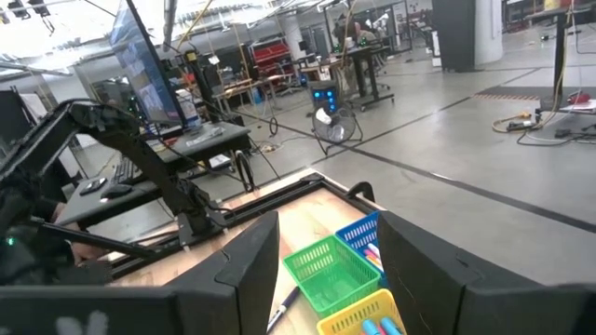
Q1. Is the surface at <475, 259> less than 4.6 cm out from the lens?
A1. No

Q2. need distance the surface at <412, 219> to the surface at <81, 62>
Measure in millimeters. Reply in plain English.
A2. The actual distance between the surface at <412, 219> and the surface at <81, 62> is close to 4643 mm.

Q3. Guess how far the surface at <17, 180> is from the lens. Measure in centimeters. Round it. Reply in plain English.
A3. From the viewpoint of this photo, the surface at <17, 180> is 40 cm away.

